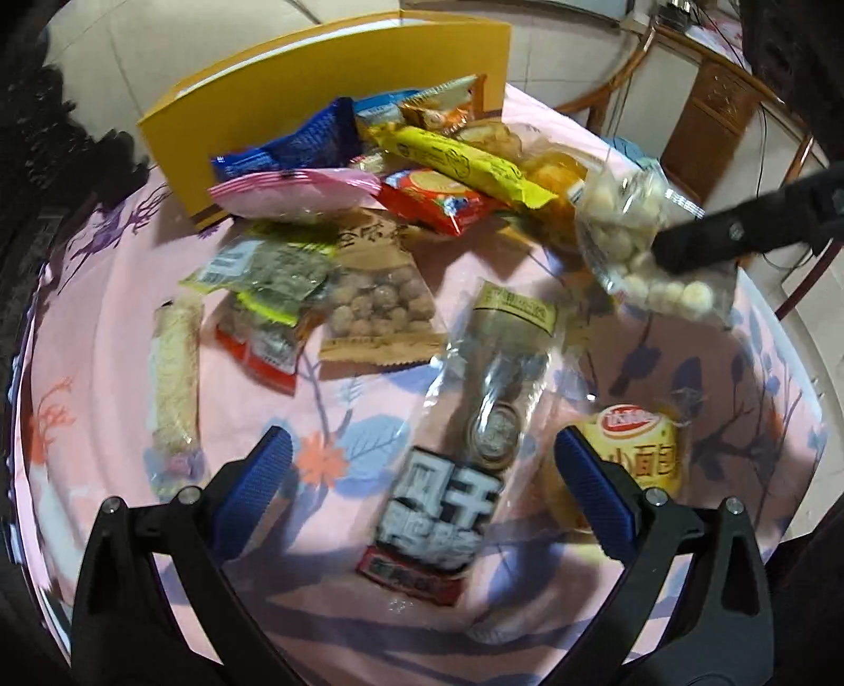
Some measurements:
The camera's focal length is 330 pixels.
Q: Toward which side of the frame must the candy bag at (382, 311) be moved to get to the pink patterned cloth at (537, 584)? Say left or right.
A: Right
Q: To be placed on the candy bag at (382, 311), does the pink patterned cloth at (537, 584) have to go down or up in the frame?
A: Up
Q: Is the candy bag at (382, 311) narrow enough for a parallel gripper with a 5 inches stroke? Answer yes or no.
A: Yes
